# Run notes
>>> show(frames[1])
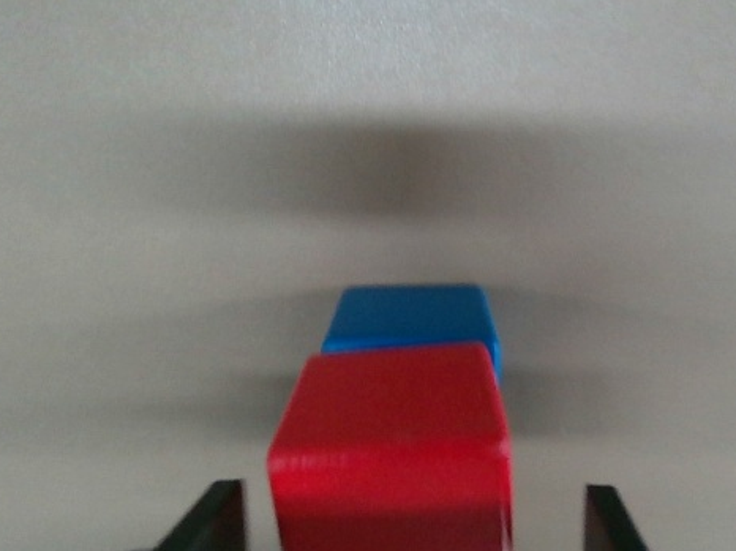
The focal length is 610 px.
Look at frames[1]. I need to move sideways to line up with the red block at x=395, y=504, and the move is 0.1in to the left.
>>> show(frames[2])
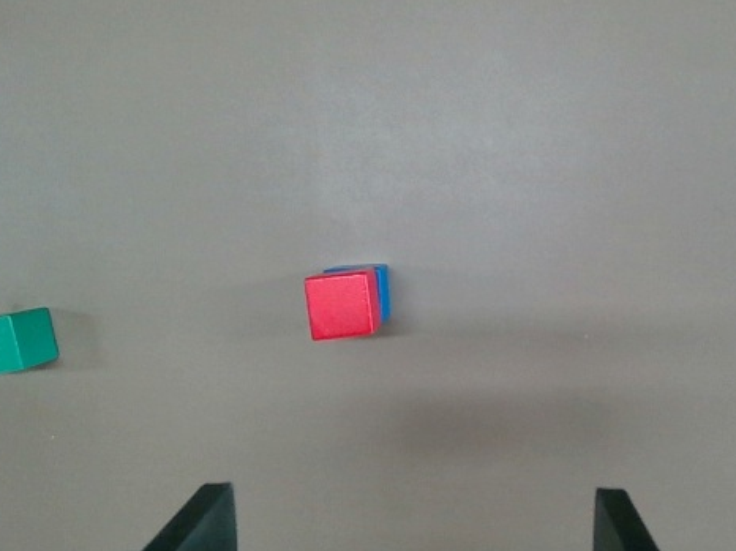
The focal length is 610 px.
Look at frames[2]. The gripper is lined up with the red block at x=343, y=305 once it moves 3.0in to the left and 0.1in up.
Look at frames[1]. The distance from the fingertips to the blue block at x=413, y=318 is 2.1in.
